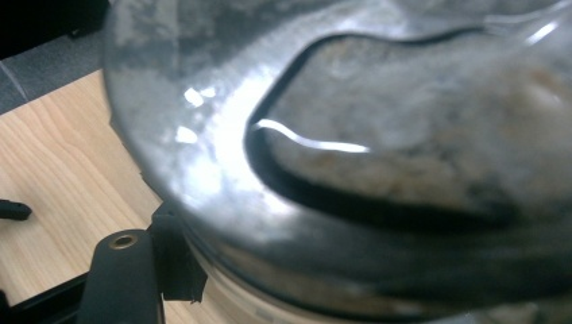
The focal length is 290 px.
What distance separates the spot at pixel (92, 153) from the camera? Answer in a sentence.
The spot at pixel (92, 153) is at a depth of 34.1 cm.
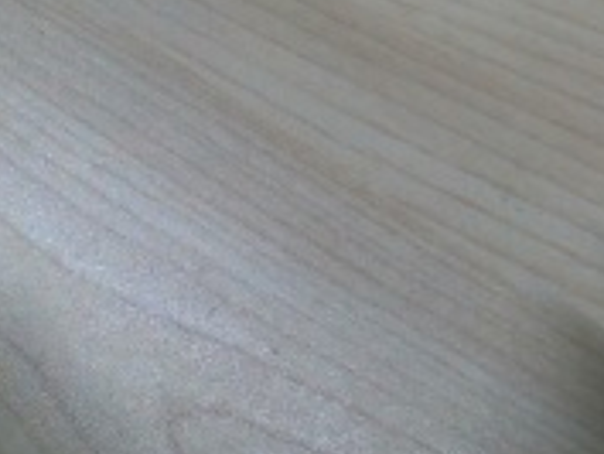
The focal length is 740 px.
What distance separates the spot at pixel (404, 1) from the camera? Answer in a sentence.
The spot at pixel (404, 1) is at a depth of 12.5 cm.
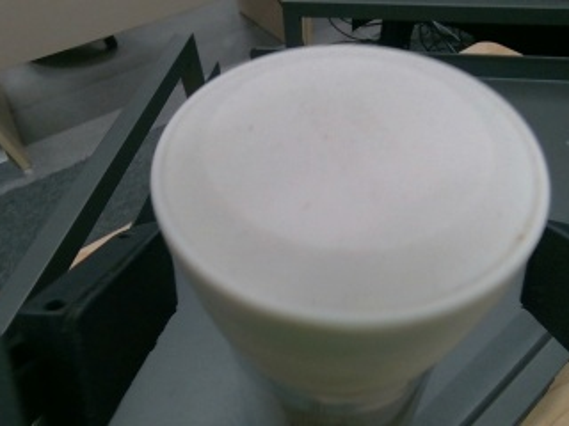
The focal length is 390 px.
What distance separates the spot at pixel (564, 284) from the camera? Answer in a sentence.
The spot at pixel (564, 284) is at a depth of 7.7 cm.
